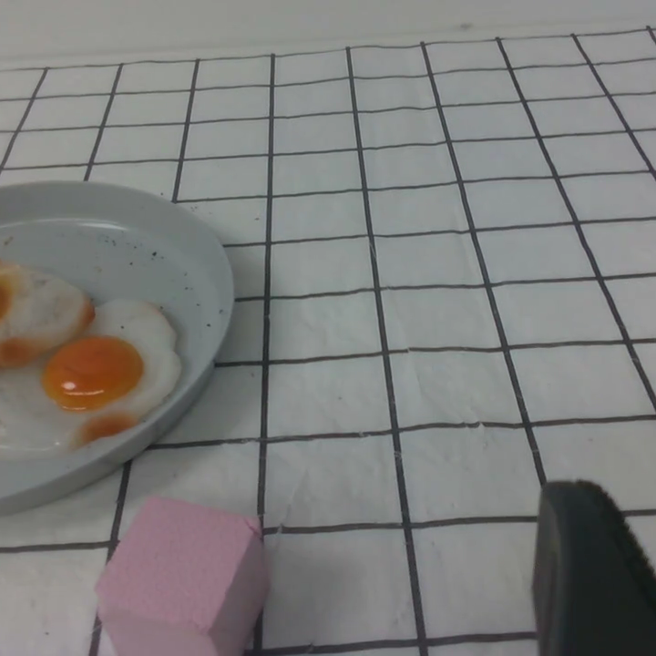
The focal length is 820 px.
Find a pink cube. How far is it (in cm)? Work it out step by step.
Position in the image: (182, 586)
Edges: (101, 576), (267, 576)
Size in the image = 267 - 101 = 166 px
True size: about 4.8 cm
Depth = focal length * true size / size in the image = 820 * 4.8 / 166 = 23.7 cm
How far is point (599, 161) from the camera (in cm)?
42.1
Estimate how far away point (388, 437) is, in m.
0.30
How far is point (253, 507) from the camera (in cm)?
27.6
